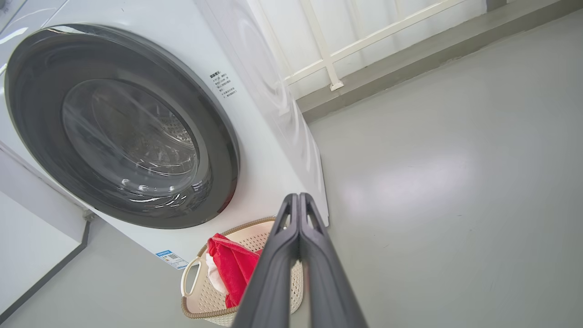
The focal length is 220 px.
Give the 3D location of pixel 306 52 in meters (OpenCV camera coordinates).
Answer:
(0.087, -0.578, 1.171)

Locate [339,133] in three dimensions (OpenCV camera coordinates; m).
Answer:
(0.226, -0.132, 1.026)

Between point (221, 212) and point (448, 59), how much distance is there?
1249 millimetres

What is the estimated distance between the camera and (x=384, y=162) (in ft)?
2.466

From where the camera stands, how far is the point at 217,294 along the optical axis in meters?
0.586

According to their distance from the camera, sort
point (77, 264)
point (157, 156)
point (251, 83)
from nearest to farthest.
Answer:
point (251, 83) → point (157, 156) → point (77, 264)

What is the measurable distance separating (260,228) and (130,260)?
0.869m

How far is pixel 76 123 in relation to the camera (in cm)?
48.8

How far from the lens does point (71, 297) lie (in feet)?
3.594

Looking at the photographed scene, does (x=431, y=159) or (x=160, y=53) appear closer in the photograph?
(x=160, y=53)

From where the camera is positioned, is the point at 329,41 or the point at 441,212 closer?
the point at 441,212

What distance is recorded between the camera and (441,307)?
0.389 m

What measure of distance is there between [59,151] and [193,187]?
0.306 m

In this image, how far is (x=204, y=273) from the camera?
59.7 cm

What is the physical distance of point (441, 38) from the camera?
3.761 ft

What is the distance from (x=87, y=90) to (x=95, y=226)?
172.2cm

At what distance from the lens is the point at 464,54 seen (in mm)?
1052

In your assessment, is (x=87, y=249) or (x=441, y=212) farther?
(x=87, y=249)

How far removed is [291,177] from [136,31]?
393 millimetres

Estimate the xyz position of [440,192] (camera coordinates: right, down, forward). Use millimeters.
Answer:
(384, 75, 566)

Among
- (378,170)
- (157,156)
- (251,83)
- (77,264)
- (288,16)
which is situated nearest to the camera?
(251,83)

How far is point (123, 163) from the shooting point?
0.588 m

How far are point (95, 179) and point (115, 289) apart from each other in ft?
2.318
